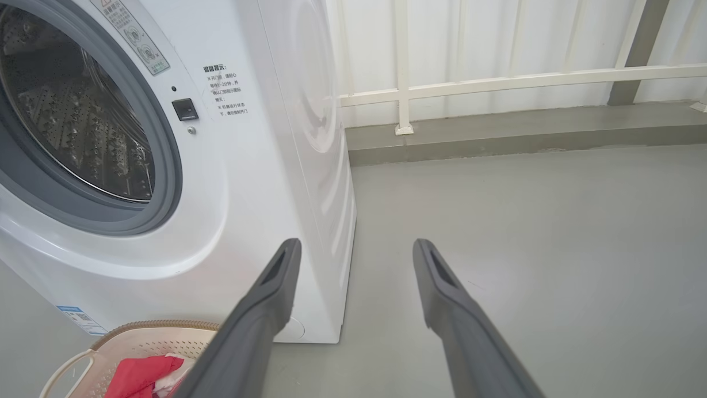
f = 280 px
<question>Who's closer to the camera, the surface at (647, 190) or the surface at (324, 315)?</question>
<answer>The nearer one is the surface at (324, 315).</answer>
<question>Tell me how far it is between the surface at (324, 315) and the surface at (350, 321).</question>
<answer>Around 14.5 cm.</answer>
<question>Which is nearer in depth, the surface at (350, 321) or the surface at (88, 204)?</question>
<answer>The surface at (88, 204) is nearer.</answer>
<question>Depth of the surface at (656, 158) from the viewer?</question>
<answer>Close to 99.0 cm.</answer>
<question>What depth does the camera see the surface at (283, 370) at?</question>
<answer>52.0 cm, roughly.</answer>
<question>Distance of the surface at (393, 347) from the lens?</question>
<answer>The surface at (393, 347) sits about 53.6 cm away.</answer>
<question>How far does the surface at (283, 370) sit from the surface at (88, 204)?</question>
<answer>Close to 45.5 cm.</answer>
